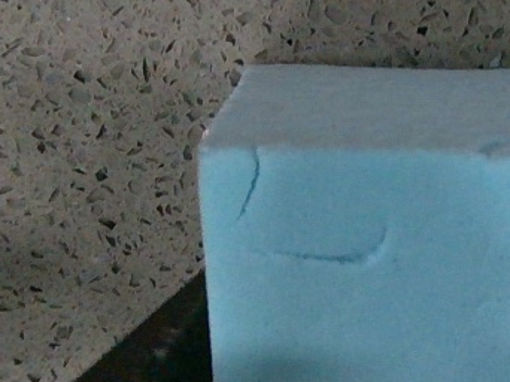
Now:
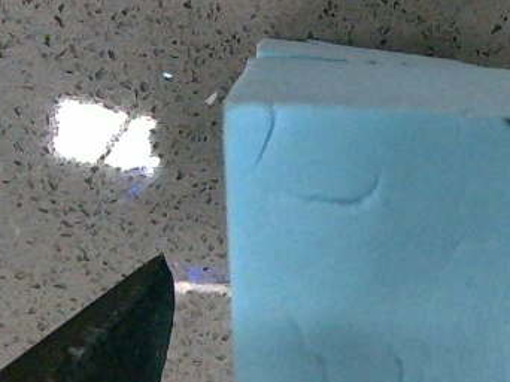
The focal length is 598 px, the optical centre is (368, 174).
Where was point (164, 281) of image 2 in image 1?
on the gripper
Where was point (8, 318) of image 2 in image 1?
out of view
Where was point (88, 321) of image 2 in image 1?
on the gripper
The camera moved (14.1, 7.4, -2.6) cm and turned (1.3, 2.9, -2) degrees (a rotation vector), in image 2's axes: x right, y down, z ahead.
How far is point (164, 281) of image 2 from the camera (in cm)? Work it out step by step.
Match in image 1: it moves with the camera, so can't triangulate
Depth by eye: about 9.7 cm
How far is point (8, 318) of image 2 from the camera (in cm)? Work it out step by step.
Match in image 1: out of view, so can't triangulate
Depth by eye: about 17.9 cm
